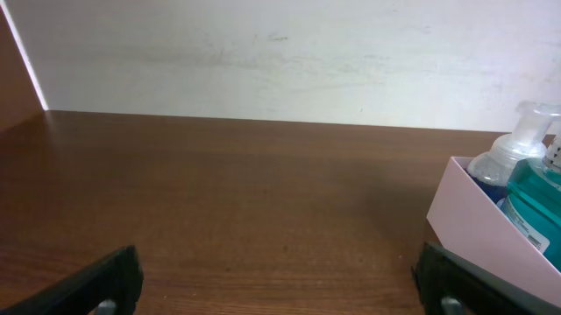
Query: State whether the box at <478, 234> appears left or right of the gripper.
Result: right
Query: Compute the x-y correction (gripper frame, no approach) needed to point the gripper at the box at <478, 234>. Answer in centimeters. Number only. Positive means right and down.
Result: 18.8, 11.2
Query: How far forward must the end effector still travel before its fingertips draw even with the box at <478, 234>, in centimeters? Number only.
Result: 13.9
